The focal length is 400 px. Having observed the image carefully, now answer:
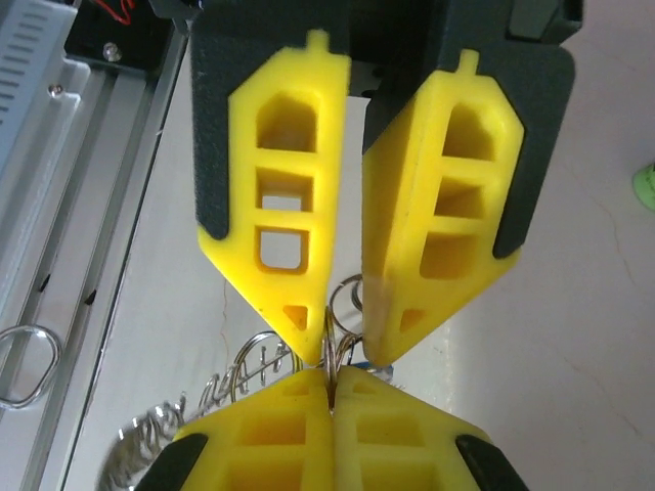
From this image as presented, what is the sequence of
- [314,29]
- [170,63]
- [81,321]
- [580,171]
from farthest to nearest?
[580,171] → [170,63] → [81,321] → [314,29]

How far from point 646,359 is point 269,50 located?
406 millimetres

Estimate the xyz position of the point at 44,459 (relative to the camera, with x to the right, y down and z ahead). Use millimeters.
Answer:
(-159, 121, 225)

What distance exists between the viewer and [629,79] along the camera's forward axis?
45.2cm

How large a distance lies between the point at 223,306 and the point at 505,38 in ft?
0.790

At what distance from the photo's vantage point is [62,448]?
0.229m

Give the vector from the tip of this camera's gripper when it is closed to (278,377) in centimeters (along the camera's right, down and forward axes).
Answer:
(-3.2, 5.4, 17.3)

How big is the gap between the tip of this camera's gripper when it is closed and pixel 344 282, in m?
0.202

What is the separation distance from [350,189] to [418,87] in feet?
0.820

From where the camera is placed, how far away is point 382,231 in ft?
0.299

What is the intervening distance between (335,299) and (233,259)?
0.221 meters

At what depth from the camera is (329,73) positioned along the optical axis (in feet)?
0.225

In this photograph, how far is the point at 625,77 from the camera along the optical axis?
1.483ft

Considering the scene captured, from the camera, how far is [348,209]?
1.047ft

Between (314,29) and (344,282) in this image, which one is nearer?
(314,29)

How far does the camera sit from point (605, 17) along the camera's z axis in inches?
18.90

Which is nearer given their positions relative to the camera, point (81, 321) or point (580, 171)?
point (81, 321)

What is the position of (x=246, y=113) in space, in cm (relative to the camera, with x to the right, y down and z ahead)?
(-1.4, -2.3, 6.9)

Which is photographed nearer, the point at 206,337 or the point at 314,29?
the point at 314,29

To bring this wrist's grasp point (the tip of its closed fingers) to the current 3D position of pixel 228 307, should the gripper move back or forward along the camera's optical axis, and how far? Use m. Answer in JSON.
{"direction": "forward", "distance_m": 0.181}

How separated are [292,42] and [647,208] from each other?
0.457 metres

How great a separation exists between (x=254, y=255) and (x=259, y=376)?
0.685ft

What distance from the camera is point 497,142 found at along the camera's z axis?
0.076 meters

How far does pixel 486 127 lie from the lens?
0.248ft

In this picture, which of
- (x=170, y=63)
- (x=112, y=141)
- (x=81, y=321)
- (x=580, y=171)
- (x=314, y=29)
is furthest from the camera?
(x=580, y=171)

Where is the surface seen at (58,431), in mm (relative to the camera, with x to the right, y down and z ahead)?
(-155, 108, 231)

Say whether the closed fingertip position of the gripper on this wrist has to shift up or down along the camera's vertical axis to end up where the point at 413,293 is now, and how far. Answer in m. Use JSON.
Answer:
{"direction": "up", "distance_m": 0.024}
